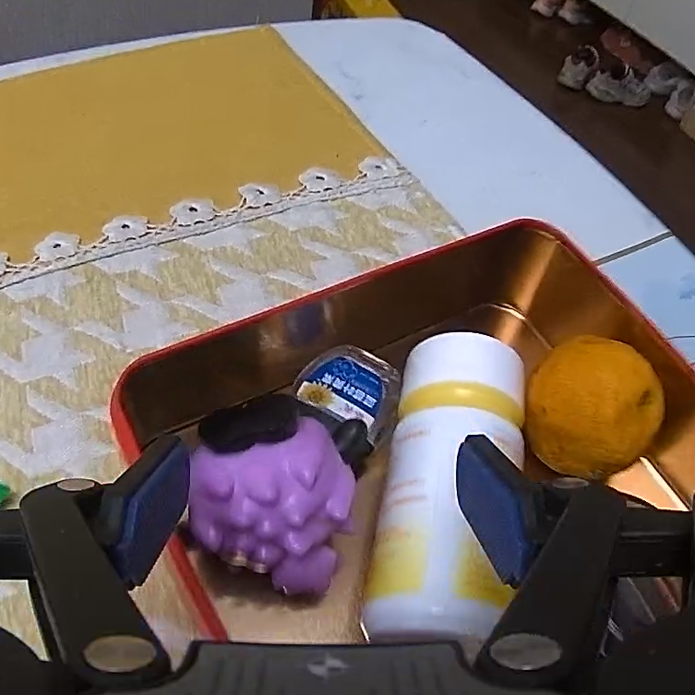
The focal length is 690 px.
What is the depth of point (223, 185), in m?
0.356
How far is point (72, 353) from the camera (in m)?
0.278
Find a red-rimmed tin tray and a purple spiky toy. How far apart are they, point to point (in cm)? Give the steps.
Red-rimmed tin tray: at (337, 296), depth ≈ 23.9 cm
Purple spiky toy: at (272, 516), depth ≈ 19.1 cm
Difference across the image ≈ 6.5 cm
Depth difference = 23.9 - 19.1 = 4.8 cm
Distance = sqrt(difference across the image^2 + depth difference^2) = sqrt(6.5^2 + 4.8^2) = 8.1 cm
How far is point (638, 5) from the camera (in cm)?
188.3
